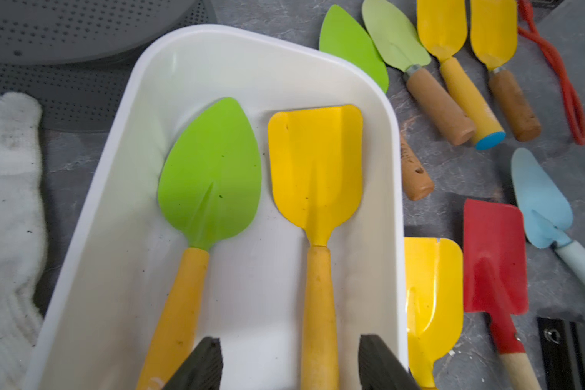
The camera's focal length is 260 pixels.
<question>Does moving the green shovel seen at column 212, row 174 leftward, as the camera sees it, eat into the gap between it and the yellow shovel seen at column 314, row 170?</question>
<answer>no</answer>
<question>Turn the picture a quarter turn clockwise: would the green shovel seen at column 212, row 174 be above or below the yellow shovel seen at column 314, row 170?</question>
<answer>above</answer>
